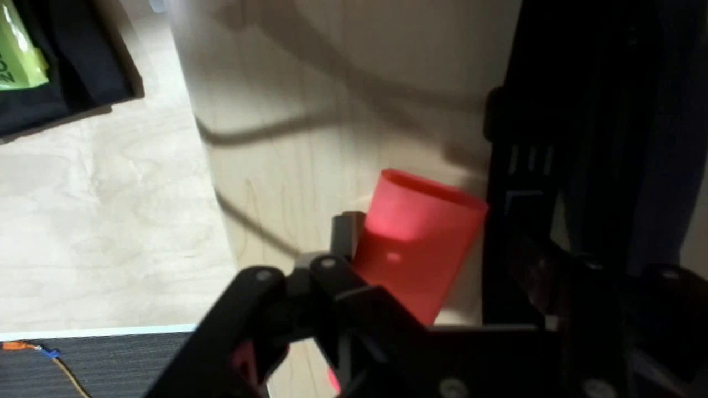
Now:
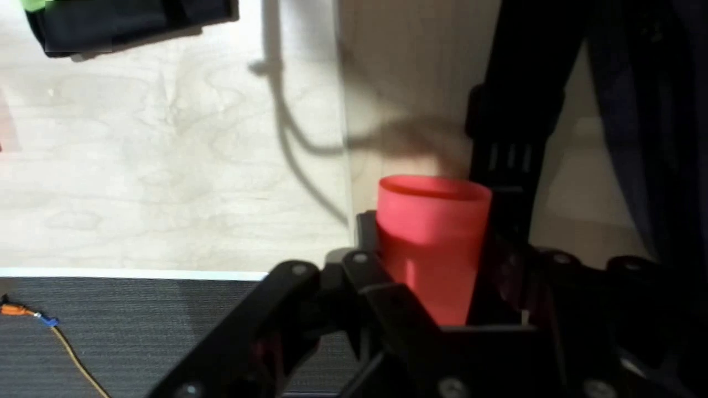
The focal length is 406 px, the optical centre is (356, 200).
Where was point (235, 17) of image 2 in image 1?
[141, 95]
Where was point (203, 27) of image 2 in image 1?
[112, 106]
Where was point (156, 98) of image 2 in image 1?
[77, 172]
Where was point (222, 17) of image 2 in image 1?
[126, 97]
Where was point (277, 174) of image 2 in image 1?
[201, 233]
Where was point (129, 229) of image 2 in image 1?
[70, 292]
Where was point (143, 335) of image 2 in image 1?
[143, 360]
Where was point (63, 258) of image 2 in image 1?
[12, 323]
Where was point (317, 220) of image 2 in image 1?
hidden
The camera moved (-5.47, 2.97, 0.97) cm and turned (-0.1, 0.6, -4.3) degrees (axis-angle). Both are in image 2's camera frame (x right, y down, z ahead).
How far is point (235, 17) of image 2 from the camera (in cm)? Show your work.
In image 1: (141, 95)
Lens distortion: small
With the camera's turn undone = (141, 95) rotated by (0.1, -0.6, 4.3) degrees = (144, 78)
Parallax in x = 144 - 235 = -91 px
Pixels from centre = 144 - 356 = -212 px
Depth = (focal length * move right - pixels from centre * move ahead) / parallax = (406 * (-5.47) - (-212) * 0.97) / (-91) = (-2220.82 - (-205.64)) / (-91) = -2015.18 / (-91) = 22.1 cm
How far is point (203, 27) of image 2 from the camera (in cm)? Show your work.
In image 1: (112, 106)
Lens distortion: small
With the camera's turn undone = (112, 106) rotated by (0.1, -0.6, 4.3) degrees = (114, 86)
Parallax in x = 114 - 203 = -89 px
Pixels from centre = 114 - 356 = -242 px
Depth = (focal length * move right - pixels from centre * move ahead) / parallax = (406 * (-5.47) - (-242) * 0.97) / (-89) = (-2220.82 - (-234.74)) / (-89) = -1986.08 / (-89) = 22.3 cm
